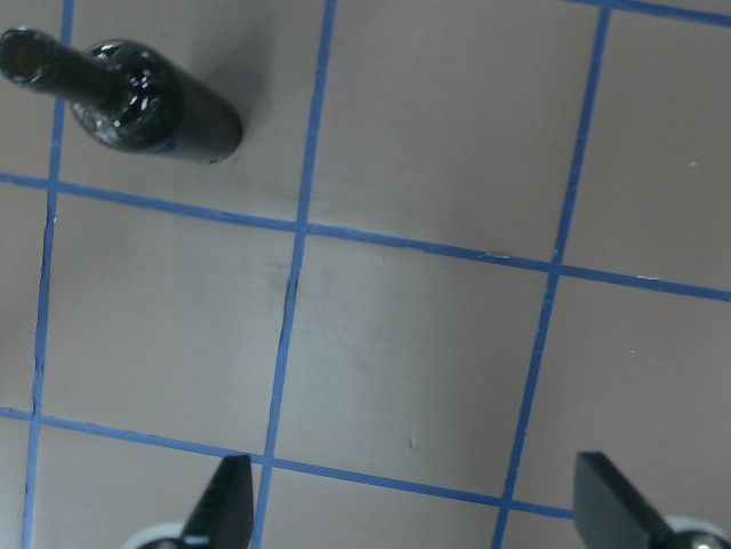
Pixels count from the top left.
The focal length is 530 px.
which is nearer, the surface at (131, 134) or the surface at (537, 383)
Reply in plain English. Should be the surface at (131, 134).
The surface at (514, 396) — depth? Reply in plain English. Estimated at 51.0 centimeters.
For the log: distance between the surface at (537, 383) and the surface at (302, 140)? Reply in plain English. My estimate is 32.1 centimeters.
Straight-line distance, the surface at (514, 396) to the surface at (403, 400)? Reply in plain English. Best guess: 10.7 centimeters.
